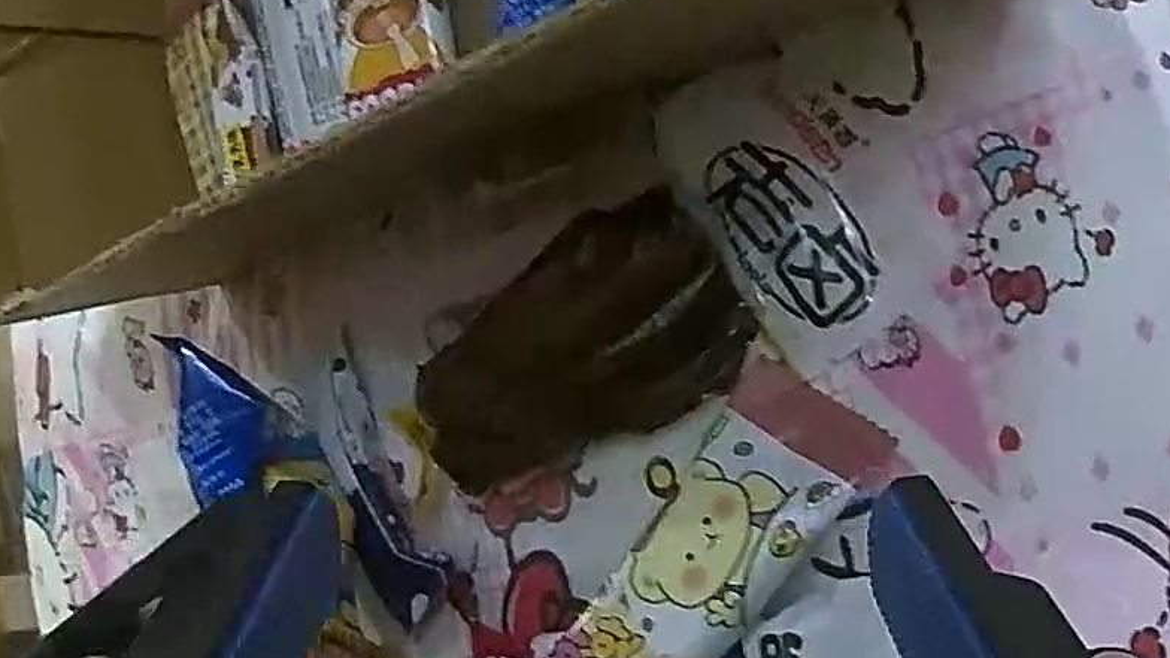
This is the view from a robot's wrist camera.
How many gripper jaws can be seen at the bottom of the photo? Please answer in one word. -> Two
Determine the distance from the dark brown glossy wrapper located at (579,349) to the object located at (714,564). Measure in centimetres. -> 6.0
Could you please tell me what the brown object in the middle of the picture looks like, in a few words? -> A shiny dark brown packet
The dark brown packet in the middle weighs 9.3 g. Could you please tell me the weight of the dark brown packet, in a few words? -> 9.3 g
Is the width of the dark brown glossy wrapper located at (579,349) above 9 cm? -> nope
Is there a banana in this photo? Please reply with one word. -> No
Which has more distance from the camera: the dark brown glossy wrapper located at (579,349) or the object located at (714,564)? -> dark brown glossy wrapper
